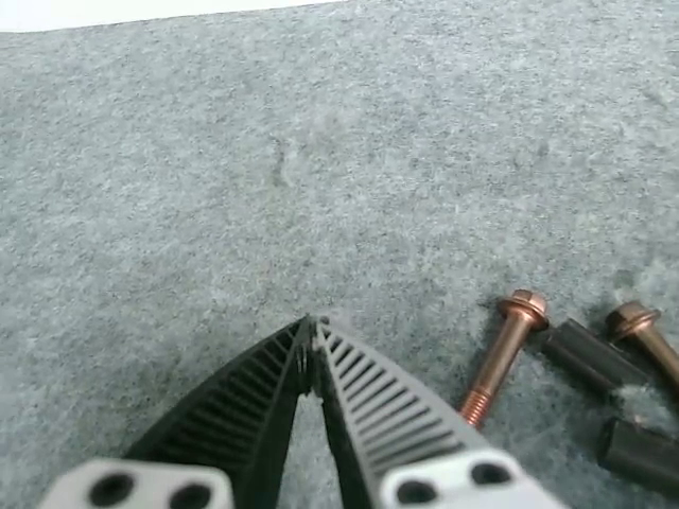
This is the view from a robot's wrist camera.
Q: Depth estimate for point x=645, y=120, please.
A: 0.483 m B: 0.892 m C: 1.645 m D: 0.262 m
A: D: 0.262 m
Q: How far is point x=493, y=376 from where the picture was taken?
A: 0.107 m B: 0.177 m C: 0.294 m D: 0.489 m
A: B: 0.177 m
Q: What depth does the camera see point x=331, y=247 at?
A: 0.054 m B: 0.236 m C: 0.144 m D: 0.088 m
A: B: 0.236 m
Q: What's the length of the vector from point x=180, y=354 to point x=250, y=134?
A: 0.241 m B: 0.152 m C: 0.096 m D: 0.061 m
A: B: 0.152 m
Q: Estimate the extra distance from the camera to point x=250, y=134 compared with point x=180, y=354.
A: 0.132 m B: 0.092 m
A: B: 0.092 m
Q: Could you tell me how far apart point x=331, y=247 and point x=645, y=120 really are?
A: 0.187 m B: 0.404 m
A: A: 0.187 m
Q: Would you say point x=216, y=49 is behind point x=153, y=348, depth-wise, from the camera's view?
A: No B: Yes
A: B: Yes
